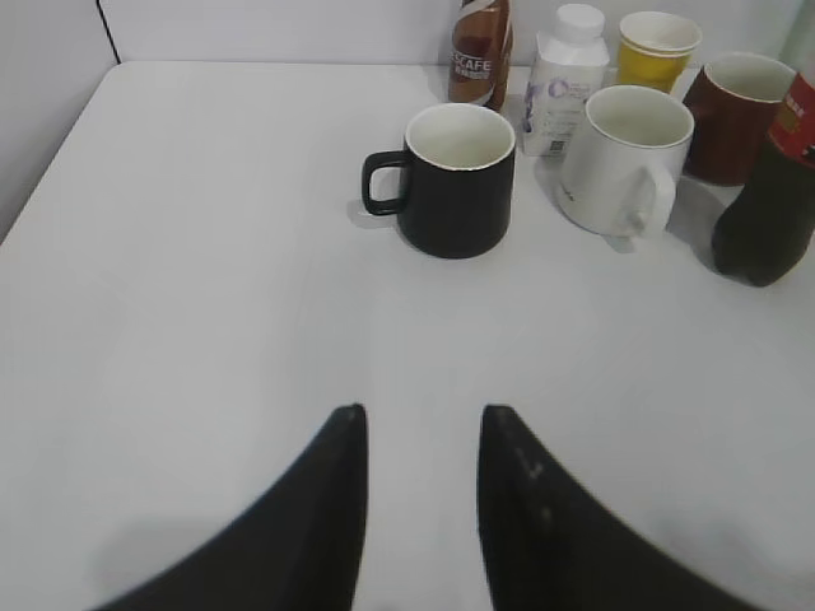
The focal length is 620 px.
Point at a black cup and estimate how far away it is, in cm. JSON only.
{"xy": [446, 215], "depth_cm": 45.3}
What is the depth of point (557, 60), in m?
0.511
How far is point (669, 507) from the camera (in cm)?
35.3
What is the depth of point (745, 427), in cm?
38.9
